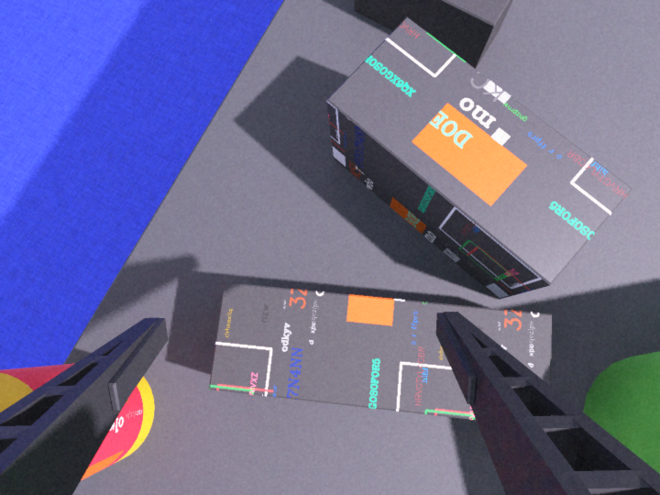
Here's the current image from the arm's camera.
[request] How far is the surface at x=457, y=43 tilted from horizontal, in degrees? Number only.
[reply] 90
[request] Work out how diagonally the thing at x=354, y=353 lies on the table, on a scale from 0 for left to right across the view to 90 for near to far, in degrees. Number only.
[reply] 6
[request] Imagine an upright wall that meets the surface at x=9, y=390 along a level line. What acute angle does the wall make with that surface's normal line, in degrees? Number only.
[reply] 90
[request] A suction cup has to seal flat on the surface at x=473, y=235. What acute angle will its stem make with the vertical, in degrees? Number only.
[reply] 90
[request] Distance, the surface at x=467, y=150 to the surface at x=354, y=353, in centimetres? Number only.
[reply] 11.0
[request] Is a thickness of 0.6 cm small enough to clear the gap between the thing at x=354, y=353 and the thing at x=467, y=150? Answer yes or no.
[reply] Yes.
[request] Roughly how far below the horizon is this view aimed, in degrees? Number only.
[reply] 79
